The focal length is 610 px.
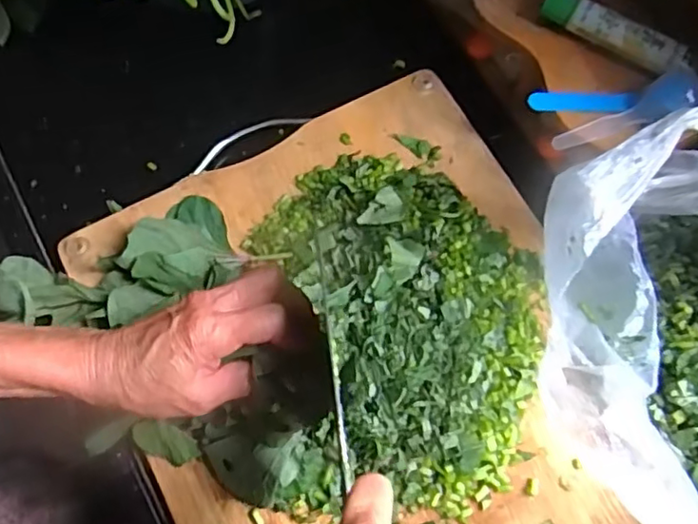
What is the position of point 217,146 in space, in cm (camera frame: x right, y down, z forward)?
(-10.5, -9.2, 48.4)

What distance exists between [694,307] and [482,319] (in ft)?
0.468

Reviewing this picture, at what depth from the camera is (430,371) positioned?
0.372m

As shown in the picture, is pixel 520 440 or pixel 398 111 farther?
pixel 398 111

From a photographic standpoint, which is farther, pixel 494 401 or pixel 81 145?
pixel 81 145

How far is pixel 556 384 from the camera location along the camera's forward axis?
303mm

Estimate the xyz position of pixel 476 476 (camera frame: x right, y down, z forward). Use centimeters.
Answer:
(8.4, 14.1, 39.9)

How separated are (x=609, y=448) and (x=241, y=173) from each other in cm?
32.0

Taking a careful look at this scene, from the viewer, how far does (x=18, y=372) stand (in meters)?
0.319

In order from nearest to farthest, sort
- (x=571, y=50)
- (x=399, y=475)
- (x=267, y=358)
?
(x=267, y=358)
(x=399, y=475)
(x=571, y=50)

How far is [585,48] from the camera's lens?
447 millimetres

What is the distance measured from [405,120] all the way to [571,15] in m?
0.140

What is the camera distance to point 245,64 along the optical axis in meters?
0.557

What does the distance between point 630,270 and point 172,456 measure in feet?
1.008

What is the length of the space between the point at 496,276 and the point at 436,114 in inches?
5.86

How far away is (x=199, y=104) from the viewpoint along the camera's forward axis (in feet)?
1.753

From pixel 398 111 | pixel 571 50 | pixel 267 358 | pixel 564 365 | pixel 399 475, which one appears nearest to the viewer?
pixel 564 365

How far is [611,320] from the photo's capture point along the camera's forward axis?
35.6 centimetres

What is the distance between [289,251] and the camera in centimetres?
44.0

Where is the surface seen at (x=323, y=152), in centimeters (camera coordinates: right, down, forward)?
(-2.0, -8.7, 48.1)

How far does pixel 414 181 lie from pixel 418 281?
0.091 metres

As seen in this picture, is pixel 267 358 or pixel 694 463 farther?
pixel 694 463

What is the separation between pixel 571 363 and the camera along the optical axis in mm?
315
